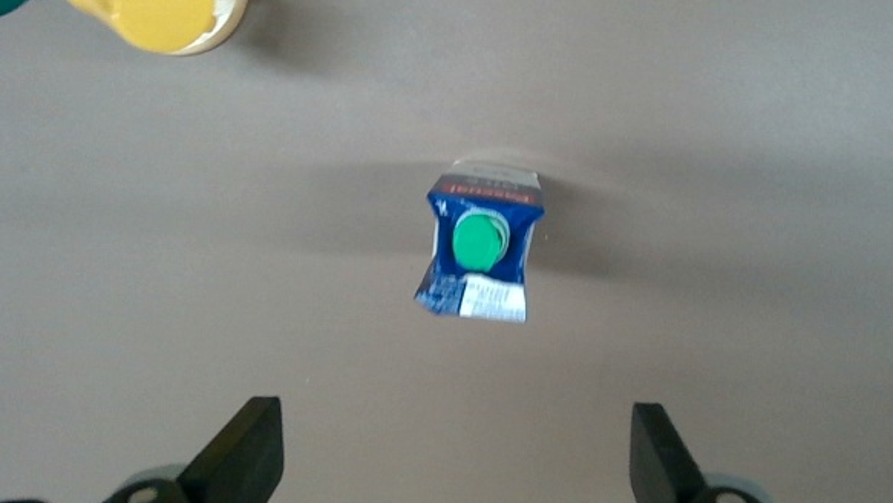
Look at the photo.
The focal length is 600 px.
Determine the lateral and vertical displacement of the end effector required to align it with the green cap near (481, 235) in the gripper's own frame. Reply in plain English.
Slide 0.1 inches right and 1.3 inches up.

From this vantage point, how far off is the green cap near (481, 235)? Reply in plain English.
Roughly 13.5 inches from the viewpoint.

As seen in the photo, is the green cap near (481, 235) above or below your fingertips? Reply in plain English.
In the photo, the green cap near (481, 235) is above the fingertips.

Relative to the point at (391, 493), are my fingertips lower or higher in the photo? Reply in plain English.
In the photo, the fingertips appear higher than the point at (391, 493).

